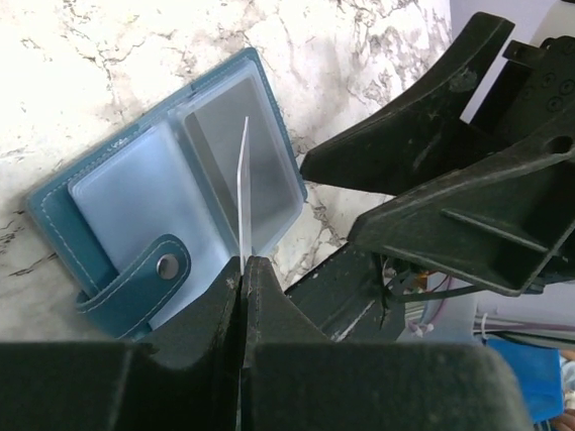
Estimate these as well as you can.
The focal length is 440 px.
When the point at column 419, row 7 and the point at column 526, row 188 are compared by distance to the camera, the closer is the point at column 526, row 188.
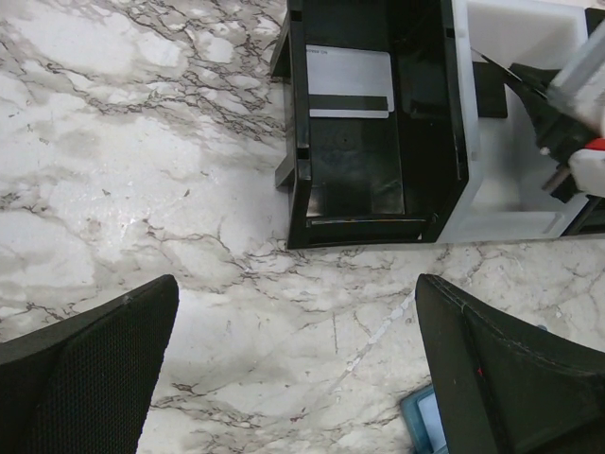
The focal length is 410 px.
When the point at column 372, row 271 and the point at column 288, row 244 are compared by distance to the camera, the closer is the point at column 288, row 244.
